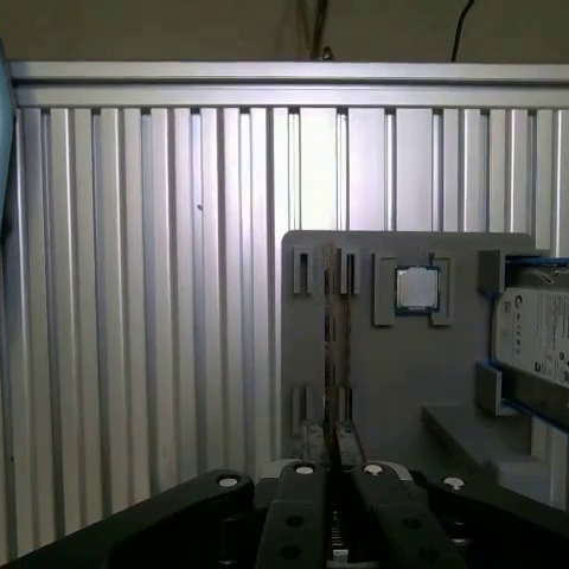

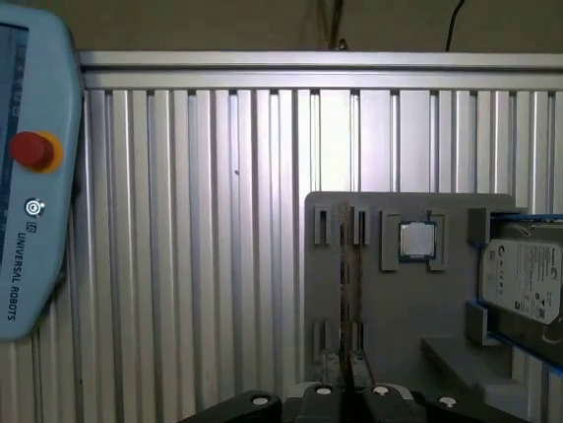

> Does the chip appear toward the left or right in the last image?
right
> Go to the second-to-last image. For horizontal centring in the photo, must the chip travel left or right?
left
